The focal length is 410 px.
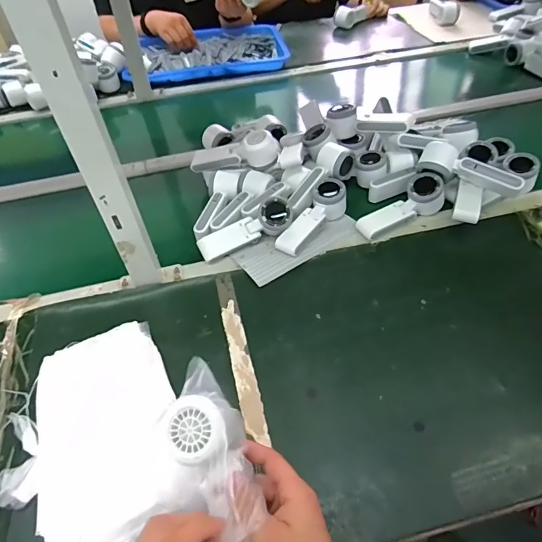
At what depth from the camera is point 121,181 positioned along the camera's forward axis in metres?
0.518

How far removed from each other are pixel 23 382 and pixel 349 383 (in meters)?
0.429

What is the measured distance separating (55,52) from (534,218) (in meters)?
0.733

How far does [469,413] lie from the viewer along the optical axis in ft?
1.601

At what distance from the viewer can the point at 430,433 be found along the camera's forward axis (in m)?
0.483

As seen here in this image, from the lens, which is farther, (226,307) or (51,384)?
(226,307)

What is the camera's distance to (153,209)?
42.45 inches

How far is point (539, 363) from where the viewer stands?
0.539 m

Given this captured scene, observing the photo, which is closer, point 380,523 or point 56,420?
point 380,523

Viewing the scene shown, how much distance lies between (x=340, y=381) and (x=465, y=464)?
0.541 feet

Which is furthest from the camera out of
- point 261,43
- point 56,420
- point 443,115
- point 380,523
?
point 261,43

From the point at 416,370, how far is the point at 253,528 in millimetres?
310

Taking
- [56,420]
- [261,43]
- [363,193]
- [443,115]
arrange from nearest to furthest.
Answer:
[56,420] < [363,193] < [443,115] < [261,43]

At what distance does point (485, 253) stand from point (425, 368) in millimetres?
255

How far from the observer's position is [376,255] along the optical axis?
676mm

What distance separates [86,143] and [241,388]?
1.137 ft

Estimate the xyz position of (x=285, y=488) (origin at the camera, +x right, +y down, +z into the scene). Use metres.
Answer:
(0.012, 0.178, 0.338)

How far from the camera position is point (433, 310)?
0.608 m

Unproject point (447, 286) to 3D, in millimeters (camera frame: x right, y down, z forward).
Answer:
(274, 24, 641)

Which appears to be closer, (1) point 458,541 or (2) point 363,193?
(2) point 363,193

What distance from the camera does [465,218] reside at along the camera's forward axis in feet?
2.191

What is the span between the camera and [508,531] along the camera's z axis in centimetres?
106.2

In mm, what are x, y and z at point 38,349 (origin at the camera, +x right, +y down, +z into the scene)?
(-329, 111, 585)
